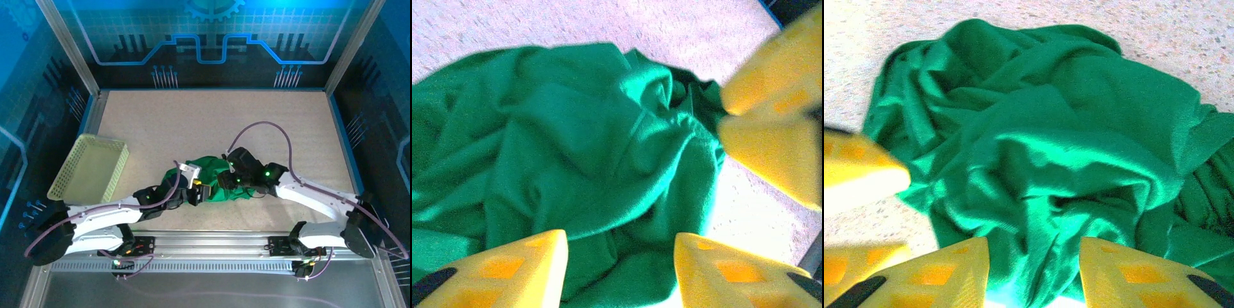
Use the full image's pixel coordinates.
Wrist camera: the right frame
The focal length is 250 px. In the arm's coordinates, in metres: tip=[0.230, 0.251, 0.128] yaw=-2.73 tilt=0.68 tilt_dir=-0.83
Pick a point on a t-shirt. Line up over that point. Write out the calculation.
T-shirt: at (1068, 147)
Where the gripper would land: (1055, 234)
Error right in the image ≈ 0.010 m
Error up in the image ≈ 0.044 m
Image right, in the arm's axes = (cos(yaw), sin(yaw)) = (cos(-2.73), sin(-2.73)) = (-0.916, -0.400)
Image up, in the arm's axes = (-sin(yaw), cos(yaw)) = (0.400, -0.916)
Move = error right × image right + error up × image up = 0.010 × (-0.916, -0.400) + 0.044 × (0.400, -0.916) = (0.008, -0.044) m
Target = tip + move = (0.230, 0.251) + (0.008, -0.044) = (0.238, 0.207) m
Distance to move = √(0.008² + (-0.044)²) = 0.045 m
Lined up to begin with (within 0.02 m)? 0.045 ≥ 0.02, so no
